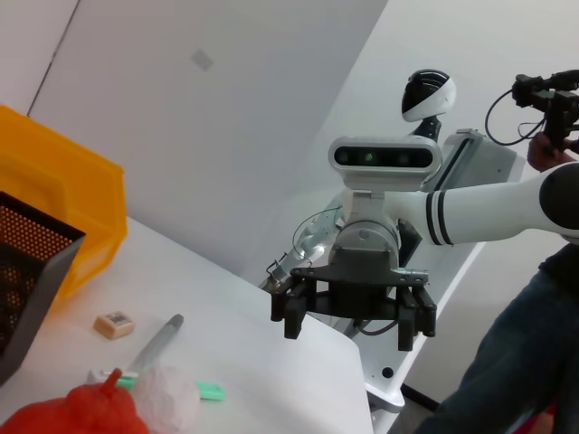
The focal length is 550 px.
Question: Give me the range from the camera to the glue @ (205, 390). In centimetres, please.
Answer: 47.5

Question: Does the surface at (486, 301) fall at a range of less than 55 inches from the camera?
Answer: nope

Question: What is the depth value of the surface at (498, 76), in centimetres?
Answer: 259.0

